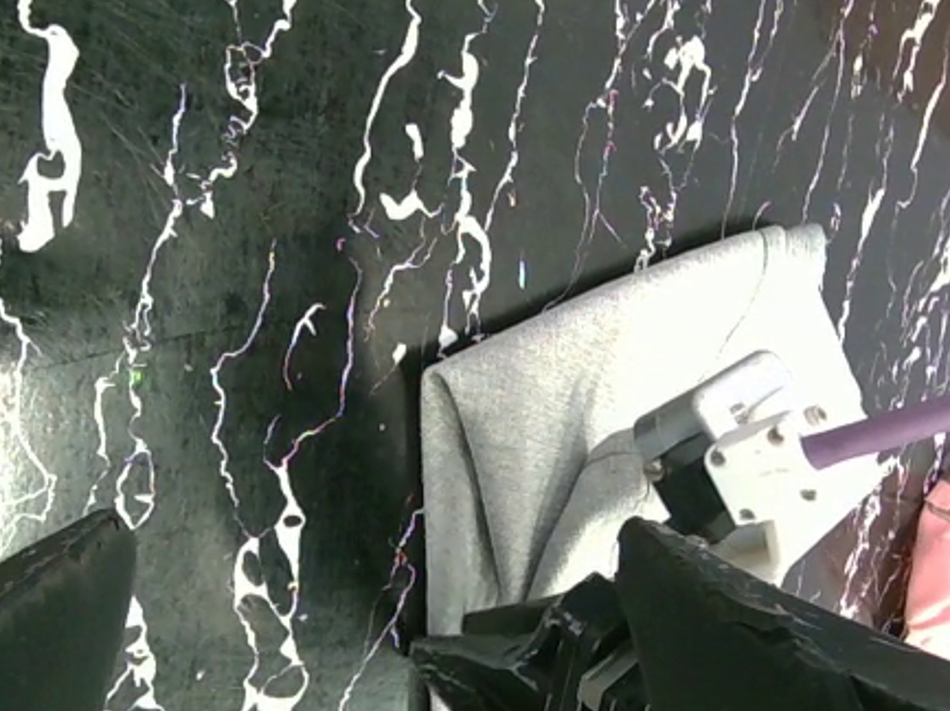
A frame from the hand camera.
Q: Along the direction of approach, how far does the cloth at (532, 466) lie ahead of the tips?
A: 11.4 centimetres
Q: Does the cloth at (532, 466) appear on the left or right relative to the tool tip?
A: Right
